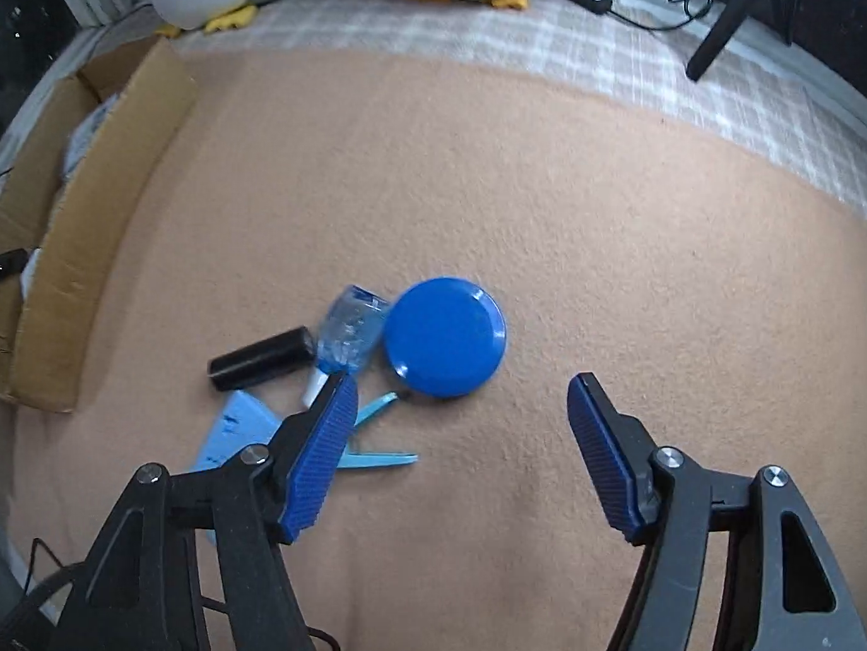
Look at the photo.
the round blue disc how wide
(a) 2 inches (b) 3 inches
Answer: a
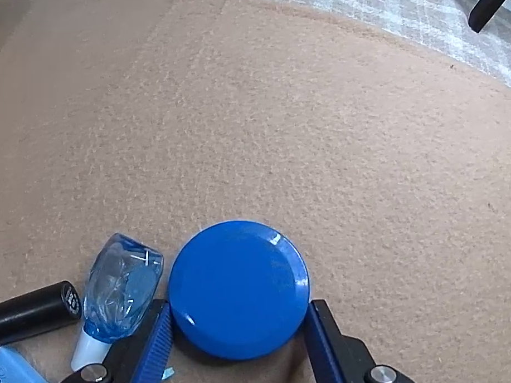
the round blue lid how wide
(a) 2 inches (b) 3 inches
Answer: a
